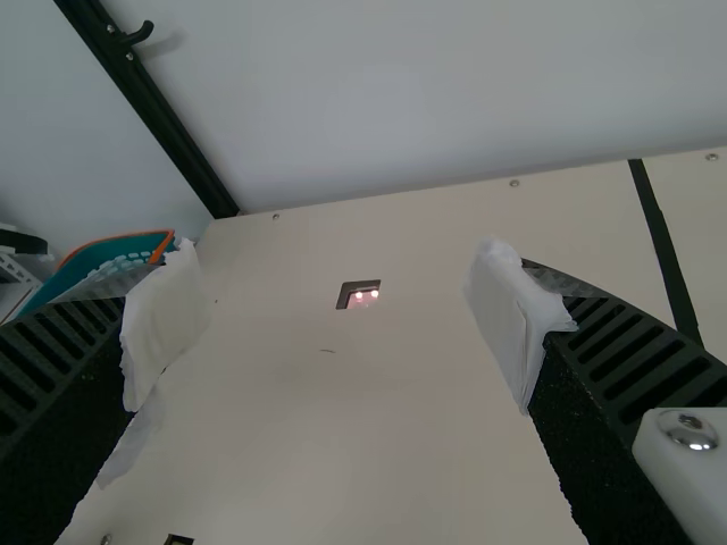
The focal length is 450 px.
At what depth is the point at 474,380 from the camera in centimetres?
50.2

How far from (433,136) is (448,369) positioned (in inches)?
15.79

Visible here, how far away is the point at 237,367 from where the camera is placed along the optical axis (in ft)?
2.084

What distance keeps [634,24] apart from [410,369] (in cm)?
52.6

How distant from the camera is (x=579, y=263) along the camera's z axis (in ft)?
1.815

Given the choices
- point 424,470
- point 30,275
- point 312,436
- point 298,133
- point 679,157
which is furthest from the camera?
point 30,275

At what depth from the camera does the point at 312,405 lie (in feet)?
1.807

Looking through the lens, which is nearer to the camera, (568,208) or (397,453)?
(397,453)

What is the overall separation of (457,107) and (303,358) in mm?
446

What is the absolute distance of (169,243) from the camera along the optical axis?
32.73 inches

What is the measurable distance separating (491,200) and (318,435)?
424mm

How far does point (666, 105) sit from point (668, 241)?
232 mm

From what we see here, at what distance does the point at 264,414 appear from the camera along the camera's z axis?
0.566 m

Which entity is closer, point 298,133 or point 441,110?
point 441,110

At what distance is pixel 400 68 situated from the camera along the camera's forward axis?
0.667 meters

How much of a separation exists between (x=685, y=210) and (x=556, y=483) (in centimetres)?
38.0

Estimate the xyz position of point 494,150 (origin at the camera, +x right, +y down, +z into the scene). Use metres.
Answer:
(0.214, -0.199, 0.731)

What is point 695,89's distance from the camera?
0.605m

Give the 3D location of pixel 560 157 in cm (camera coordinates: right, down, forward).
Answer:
(31.6, -18.4, 71.4)

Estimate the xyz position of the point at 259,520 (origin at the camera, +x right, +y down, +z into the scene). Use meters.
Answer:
(-0.113, 0.269, 0.477)

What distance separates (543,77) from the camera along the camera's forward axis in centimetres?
63.6

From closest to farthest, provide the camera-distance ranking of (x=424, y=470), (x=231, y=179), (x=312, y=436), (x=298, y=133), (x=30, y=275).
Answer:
(x=424, y=470)
(x=312, y=436)
(x=298, y=133)
(x=231, y=179)
(x=30, y=275)

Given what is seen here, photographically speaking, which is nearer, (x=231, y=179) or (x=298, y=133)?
(x=298, y=133)
